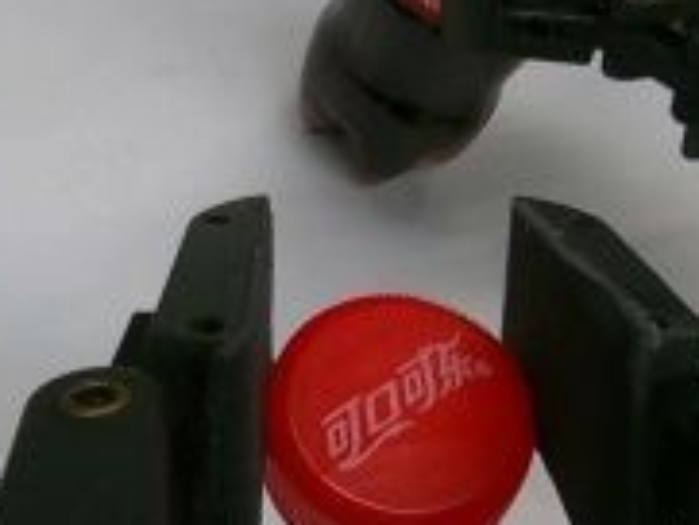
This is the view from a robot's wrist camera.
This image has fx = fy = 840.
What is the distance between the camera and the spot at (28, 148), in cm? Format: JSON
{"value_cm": 23.4}
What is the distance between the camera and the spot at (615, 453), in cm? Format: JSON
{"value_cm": 8.2}
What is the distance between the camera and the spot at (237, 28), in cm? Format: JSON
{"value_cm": 29.0}
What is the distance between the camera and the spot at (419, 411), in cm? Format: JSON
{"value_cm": 9.2}
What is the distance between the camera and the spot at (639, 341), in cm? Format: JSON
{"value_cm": 7.9}
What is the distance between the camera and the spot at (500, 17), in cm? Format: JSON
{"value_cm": 19.9}
